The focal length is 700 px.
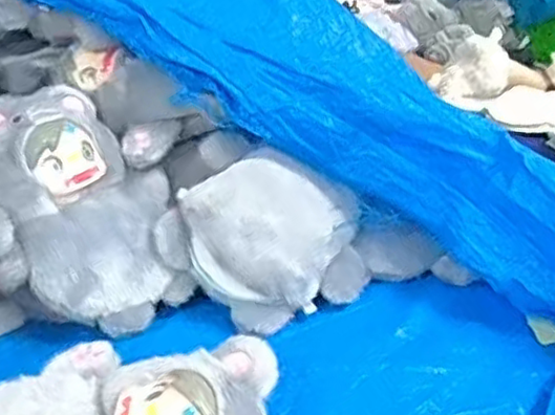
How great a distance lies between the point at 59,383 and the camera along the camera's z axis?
41.5 centimetres

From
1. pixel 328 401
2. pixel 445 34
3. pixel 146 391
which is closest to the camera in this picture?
pixel 146 391

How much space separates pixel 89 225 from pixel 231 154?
134 millimetres

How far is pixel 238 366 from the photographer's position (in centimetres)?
41.5

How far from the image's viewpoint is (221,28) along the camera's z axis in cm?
58.8

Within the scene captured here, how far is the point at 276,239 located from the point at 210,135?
0.117 meters

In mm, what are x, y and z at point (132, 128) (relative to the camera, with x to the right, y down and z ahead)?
(-125, -68, 606)

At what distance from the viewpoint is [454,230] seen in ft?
1.830

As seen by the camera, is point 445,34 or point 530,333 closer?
point 530,333

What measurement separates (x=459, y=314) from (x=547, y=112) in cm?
54.3

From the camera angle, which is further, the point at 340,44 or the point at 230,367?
the point at 340,44

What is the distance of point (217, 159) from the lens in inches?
23.23

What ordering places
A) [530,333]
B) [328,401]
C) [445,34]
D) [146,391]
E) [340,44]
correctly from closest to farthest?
[146,391] < [328,401] < [530,333] < [340,44] < [445,34]

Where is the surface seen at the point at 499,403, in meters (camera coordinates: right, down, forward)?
(0.156, 0.138, 0.481)

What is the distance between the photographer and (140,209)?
0.571 metres

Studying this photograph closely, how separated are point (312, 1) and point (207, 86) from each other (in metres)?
0.225

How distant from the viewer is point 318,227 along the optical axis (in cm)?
57.2

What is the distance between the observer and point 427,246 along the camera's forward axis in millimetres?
609

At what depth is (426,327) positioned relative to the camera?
0.553 meters

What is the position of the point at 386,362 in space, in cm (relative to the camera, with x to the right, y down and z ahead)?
(8.1, 11.4, 51.0)

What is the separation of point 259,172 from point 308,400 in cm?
19.7

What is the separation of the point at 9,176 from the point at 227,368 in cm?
22.8
